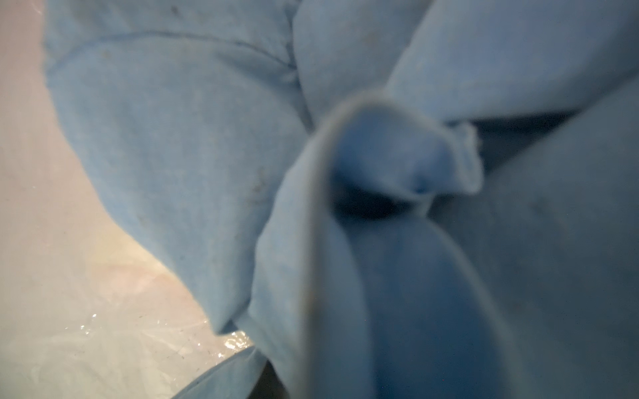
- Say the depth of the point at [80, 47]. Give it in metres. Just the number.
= 0.063
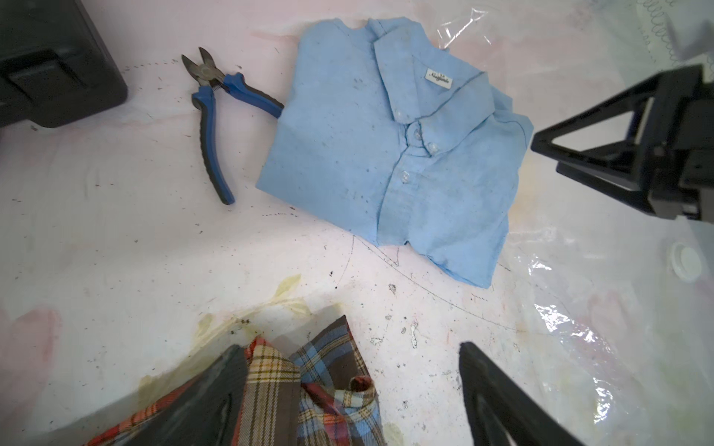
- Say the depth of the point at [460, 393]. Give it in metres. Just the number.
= 0.253
